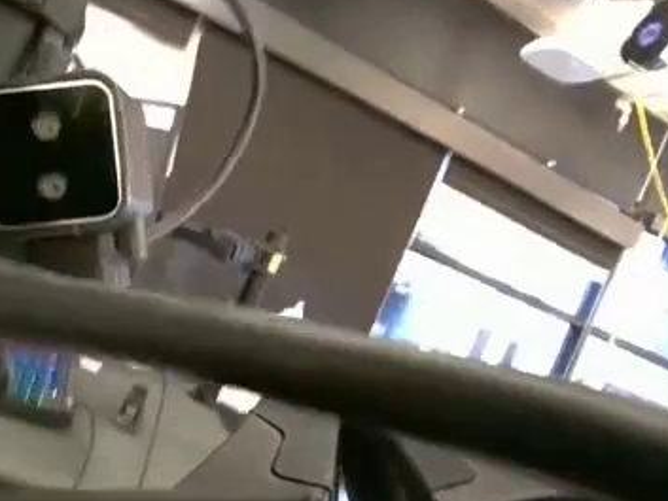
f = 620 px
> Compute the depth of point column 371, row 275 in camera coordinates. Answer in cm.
~353.9 cm
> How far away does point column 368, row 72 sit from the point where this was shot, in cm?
~336.6 cm
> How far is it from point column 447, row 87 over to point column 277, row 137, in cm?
~104.0 cm
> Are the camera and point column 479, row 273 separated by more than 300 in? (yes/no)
no
